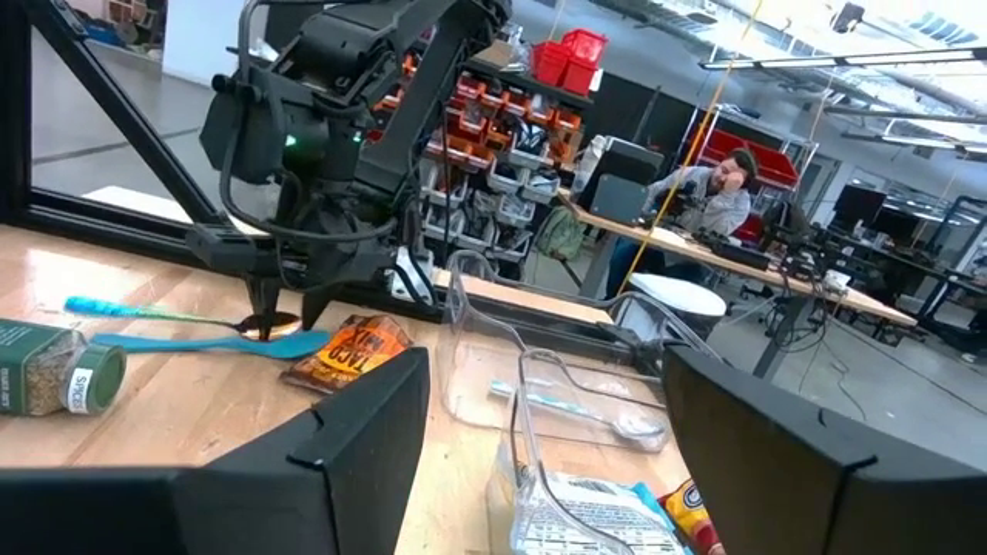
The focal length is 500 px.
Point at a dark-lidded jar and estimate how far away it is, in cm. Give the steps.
Location: (59, 372)
Opposite edges: (62, 329), (62, 409)
Span in the image = 409 - 329 = 80 px
Physical span: about 5.1 cm
Depth = focal length * physical span / span in the image = 500 * 5.1 / 80 = 31.9 cm
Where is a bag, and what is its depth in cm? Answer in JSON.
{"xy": [560, 233], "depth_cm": 366.5}
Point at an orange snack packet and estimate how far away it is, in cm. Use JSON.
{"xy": [367, 339], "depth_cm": 47.0}
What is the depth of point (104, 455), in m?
0.29
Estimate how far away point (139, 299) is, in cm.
44.9
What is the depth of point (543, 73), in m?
2.02
